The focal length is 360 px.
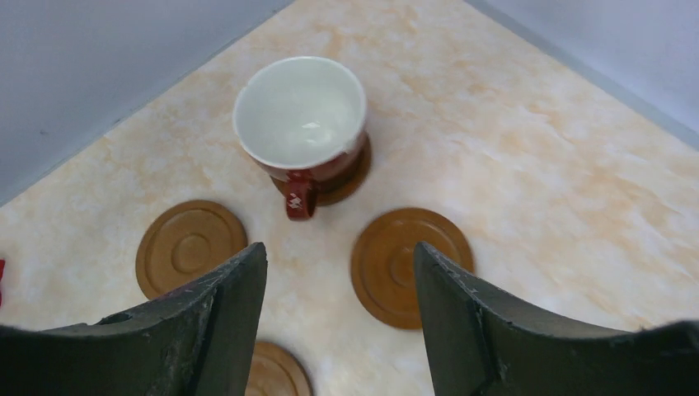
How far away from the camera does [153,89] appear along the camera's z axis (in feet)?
1.493

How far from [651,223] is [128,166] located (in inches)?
20.90

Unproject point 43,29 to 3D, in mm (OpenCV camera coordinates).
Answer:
(-311, -173, 358)

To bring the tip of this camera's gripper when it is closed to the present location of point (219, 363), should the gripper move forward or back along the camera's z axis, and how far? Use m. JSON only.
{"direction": "back", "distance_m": 0.057}

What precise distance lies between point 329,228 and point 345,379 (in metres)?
0.132

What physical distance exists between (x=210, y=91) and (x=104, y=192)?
0.164m

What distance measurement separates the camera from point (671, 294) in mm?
294

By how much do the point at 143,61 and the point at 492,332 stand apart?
0.510 m

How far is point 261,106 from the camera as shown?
1.070ft

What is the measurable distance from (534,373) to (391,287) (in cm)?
26.0

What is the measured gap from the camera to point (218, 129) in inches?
15.90

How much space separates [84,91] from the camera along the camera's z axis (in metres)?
0.424

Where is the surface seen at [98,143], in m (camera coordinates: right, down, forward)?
(-0.295, -0.066, 0.414)

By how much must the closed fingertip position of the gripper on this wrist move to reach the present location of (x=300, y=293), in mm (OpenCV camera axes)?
(-41, 64, 177)

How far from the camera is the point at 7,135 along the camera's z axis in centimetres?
40.2

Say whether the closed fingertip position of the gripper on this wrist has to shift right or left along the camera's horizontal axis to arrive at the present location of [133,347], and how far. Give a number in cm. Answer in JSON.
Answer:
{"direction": "left", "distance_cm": 3.0}

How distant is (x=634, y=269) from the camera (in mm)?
304

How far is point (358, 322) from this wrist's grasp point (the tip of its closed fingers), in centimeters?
18.5

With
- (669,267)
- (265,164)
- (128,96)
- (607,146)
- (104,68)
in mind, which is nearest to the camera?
(265,164)

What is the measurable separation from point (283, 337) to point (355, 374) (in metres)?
0.070

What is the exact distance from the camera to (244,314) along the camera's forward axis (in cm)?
11.3

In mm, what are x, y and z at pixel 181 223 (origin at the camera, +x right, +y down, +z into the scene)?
(-169, 23, 356)

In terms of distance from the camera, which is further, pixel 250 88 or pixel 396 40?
pixel 396 40

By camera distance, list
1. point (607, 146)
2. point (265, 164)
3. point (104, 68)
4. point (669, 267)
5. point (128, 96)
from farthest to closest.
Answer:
point (128, 96) → point (104, 68) → point (607, 146) → point (669, 267) → point (265, 164)

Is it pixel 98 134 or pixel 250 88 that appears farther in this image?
pixel 98 134

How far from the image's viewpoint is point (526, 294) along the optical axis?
0.306 meters

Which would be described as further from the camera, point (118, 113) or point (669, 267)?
point (118, 113)
